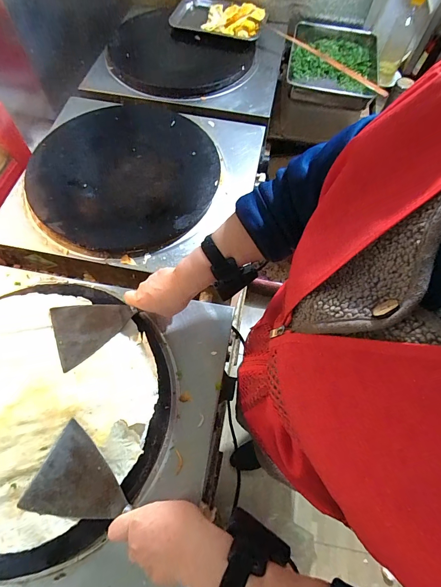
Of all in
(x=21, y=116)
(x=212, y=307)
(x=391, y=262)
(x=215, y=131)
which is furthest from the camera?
(x=21, y=116)

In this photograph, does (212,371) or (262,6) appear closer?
(212,371)

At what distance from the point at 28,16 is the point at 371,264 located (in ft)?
3.167

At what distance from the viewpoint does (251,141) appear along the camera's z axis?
0.730 metres

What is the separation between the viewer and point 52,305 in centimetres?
51.7

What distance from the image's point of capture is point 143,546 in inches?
13.68

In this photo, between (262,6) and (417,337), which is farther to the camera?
(262,6)

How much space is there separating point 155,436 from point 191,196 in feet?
1.448

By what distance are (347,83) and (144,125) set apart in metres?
0.572

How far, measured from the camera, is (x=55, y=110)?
925 millimetres

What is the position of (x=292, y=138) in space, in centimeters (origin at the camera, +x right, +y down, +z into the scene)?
(20.9, -45.0, 91.4)

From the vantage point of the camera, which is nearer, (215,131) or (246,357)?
(246,357)

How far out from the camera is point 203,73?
791 millimetres

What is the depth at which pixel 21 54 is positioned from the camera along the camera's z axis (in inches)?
30.32

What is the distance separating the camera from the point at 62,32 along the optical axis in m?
0.810

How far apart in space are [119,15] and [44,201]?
0.781 m

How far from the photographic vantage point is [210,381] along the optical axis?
1.705 feet

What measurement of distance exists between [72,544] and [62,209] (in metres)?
0.533

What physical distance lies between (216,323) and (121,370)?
0.176 meters

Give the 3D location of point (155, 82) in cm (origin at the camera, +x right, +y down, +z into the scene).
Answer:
(-16.3, -52.6, 78.7)

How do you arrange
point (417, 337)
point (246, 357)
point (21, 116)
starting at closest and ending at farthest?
point (417, 337), point (246, 357), point (21, 116)

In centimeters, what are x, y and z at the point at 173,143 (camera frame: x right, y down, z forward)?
(-10.4, -33.3, 70.1)

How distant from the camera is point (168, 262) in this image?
597mm
